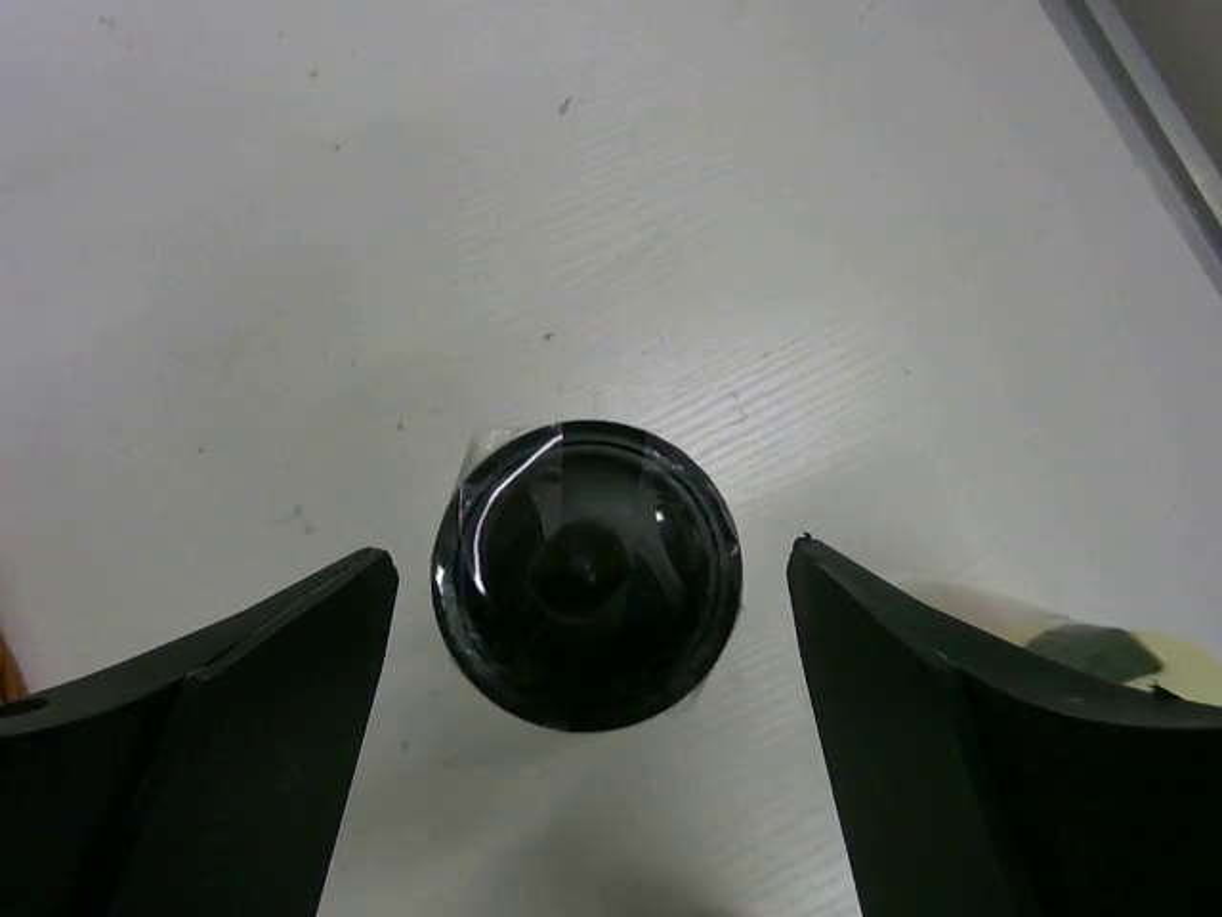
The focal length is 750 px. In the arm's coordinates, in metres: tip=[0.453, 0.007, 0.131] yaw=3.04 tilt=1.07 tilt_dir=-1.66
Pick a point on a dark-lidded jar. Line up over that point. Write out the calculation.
Dark-lidded jar: at (583, 575)
Where the gripper would land: (589, 562)
Error right in the image ≈ 0.001 m
Error up in the image ≈ -0.004 m
Image right, in the arm's axes = (cos(yaw), sin(yaw)) = (cos(3.04), sin(3.04)) = (-0.995, 0.101)
Image up, in the arm's axes = (-sin(yaw), cos(yaw)) = (-0.101, -0.995)
Move = error right × image right + error up × image up = 0.001 × (-0.995, 0.101) + (-0.004) × (-0.101, -0.995) = (-0.001, 0.004) m
Target = tip + move = (0.453, 0.007) + (-0.001, 0.004) = (0.452, 0.011) m
Length of the move = √((-0.001)² + 0.004²) = 0.004 m
Already lined up (within 0.02 m)? 0.004 < 0.02, so yes
